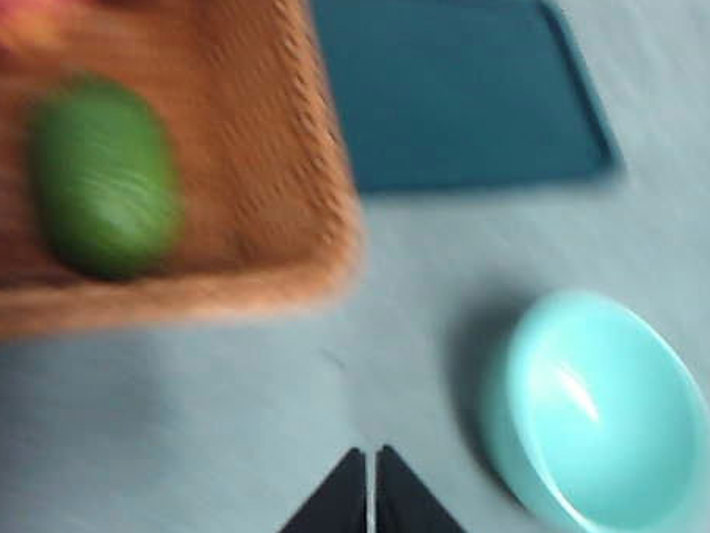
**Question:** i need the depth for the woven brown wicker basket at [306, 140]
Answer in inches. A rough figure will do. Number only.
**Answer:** 12

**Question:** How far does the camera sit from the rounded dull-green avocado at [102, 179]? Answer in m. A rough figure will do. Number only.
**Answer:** 0.26

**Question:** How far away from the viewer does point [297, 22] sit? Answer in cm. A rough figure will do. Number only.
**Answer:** 32

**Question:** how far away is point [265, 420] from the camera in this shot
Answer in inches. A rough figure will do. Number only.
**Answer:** 12

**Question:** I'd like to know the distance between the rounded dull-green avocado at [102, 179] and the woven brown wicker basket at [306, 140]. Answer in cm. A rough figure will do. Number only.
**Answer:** 9

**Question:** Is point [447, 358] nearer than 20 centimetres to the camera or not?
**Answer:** No

